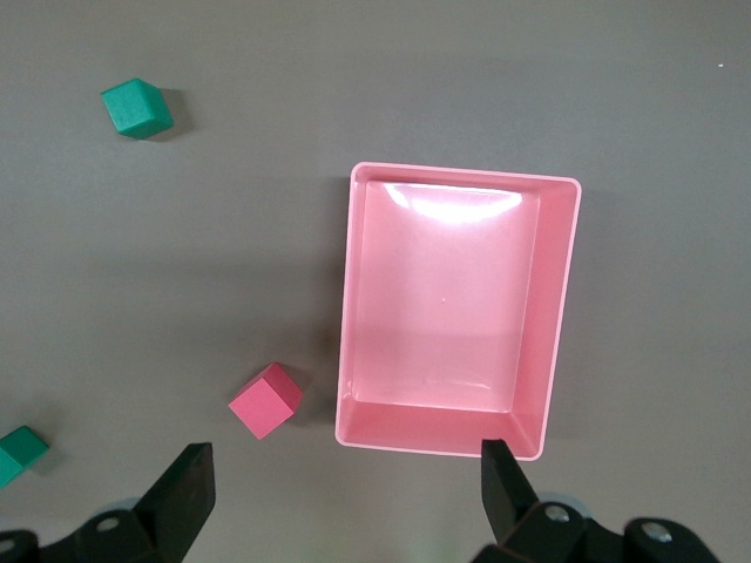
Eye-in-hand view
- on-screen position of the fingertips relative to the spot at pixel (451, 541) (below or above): Above.
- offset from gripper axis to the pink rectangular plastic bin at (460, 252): Right 12.0 cm, then up 5.0 cm.
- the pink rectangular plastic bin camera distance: 57.9 cm.
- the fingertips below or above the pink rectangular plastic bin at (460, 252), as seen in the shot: Below.
